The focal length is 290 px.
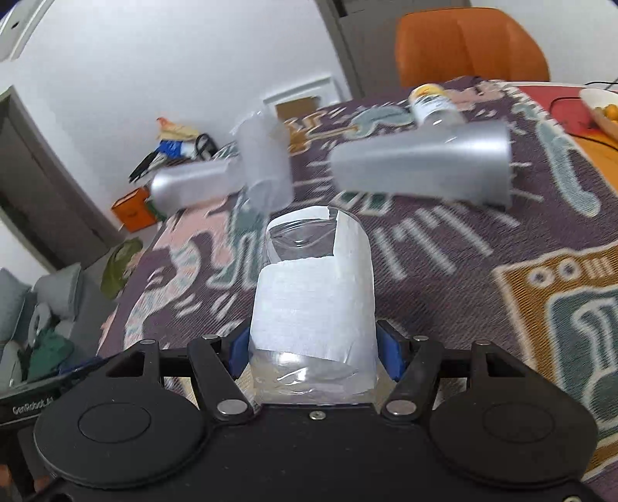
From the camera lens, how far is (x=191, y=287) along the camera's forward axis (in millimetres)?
321

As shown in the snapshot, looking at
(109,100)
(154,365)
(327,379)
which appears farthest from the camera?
(109,100)

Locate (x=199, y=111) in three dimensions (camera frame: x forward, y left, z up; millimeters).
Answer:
(1660, 793, 970)

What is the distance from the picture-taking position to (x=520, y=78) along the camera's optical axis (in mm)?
545

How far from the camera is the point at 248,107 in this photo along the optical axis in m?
1.655

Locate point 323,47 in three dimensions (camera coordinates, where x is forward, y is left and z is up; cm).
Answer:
(134.8, -3.9, 120.0)

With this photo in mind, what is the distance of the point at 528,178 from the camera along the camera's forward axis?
0.245 m

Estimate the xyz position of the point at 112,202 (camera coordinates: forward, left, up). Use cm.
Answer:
(221.6, 195.4, 50.6)

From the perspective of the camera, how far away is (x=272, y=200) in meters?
0.338

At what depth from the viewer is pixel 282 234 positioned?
0.477 feet

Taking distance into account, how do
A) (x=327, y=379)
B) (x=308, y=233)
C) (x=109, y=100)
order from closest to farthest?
1. (x=327, y=379)
2. (x=308, y=233)
3. (x=109, y=100)

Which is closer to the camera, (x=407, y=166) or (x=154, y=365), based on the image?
(x=154, y=365)

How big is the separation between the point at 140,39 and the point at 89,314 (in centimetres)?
171.7

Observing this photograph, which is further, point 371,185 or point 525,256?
point 371,185

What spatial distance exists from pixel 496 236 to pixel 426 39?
0.678m

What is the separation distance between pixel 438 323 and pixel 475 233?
9.4 centimetres

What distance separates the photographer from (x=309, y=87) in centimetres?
153.0

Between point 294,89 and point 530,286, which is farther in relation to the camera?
point 294,89

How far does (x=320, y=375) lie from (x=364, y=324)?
26 mm

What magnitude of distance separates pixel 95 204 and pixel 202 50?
5.777 feet

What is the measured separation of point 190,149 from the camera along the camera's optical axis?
5.396ft

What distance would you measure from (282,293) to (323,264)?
2.2 cm

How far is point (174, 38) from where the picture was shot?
4.079ft
